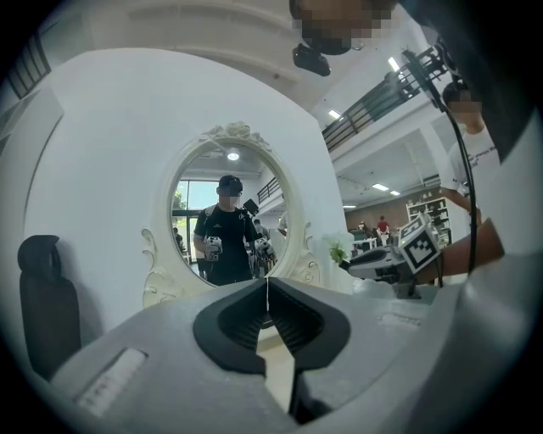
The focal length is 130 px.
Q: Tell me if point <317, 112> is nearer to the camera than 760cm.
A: Yep
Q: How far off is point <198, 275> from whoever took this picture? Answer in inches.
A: Roughly 14.3in.
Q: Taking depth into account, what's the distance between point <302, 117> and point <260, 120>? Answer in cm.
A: It comes to 45.1cm.
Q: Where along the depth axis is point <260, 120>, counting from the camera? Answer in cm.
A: Roughly 59.0cm from the viewpoint.
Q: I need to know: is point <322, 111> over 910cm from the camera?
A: Nope
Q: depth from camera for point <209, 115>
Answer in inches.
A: Its depth is about 18.3in.
